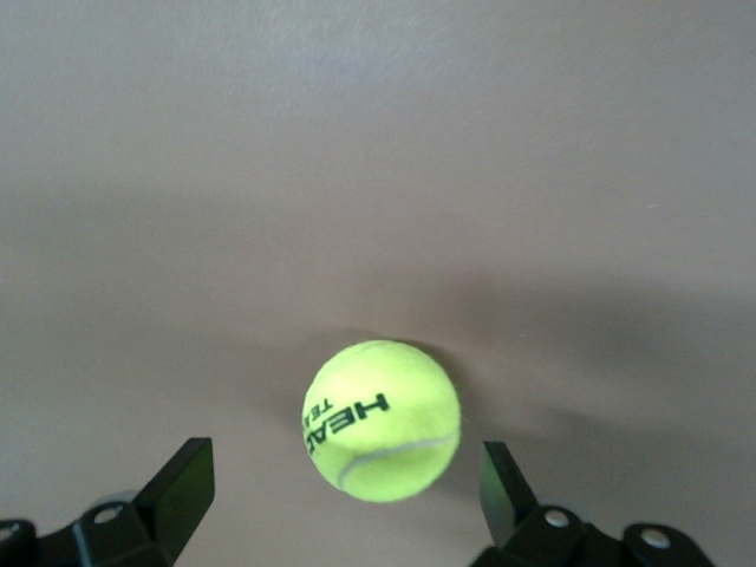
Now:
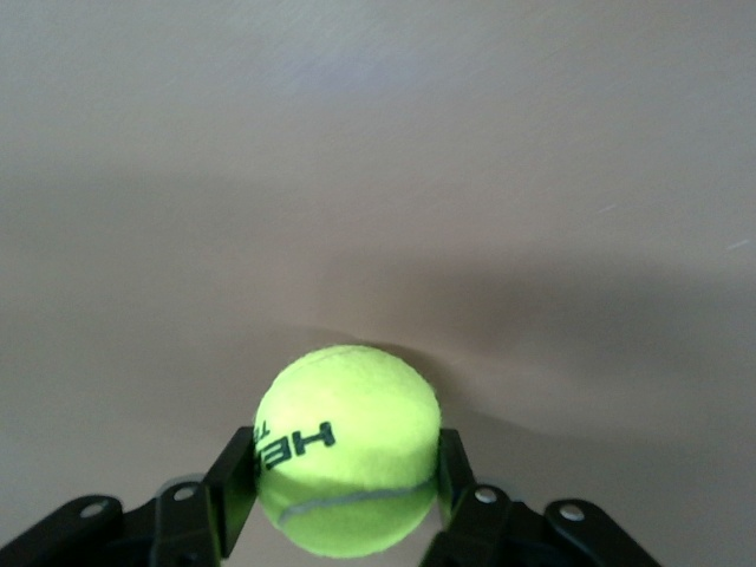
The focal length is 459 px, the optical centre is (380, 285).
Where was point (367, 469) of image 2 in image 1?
[414, 425]
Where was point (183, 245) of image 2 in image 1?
[262, 257]
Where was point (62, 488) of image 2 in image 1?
[148, 459]
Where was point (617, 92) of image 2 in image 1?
[601, 143]
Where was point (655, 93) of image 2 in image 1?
[629, 144]
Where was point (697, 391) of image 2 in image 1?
[669, 371]
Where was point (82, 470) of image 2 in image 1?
[166, 444]
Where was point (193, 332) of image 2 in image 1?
[266, 327]
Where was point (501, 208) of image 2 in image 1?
[514, 229]
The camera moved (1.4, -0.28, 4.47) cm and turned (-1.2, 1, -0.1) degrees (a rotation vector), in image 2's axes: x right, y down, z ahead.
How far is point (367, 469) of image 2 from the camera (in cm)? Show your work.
Same point in image 1: (414, 425)
Lens distortion: small
Without the rotation = (414, 425) rotated by (1.2, -1, 0.1) degrees = (406, 414)
Shift in y = 414 - 469 = -55 px
Pixels from centre = 414 - 285 = 129 px
Depth = (focal length * move down - pixels from centre * move ahead) / shift = (459 * (-0.28) - 129 * 4.47) / (-55) = (-128.52 - 576.63) / (-55) = -705.15 / (-55) = 12.8 cm
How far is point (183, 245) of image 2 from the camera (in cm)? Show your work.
Same point in image 1: (262, 257)
Lens distortion: small
Without the rotation = (262, 257) rotated by (1.2, -1, 0.1) degrees = (253, 247)
Shift in x = 253 - 183 = 70 px
Pixels from centre = 253 - 380 = -127 px
Depth = (focal length * move right - pixels from centre * move ahead) / shift = (459 * 1.4 - (-127) * 4.47) / 70 = (642.6 - (-567.69)) / 70 = 1210.29 / 70 = 17.3 cm
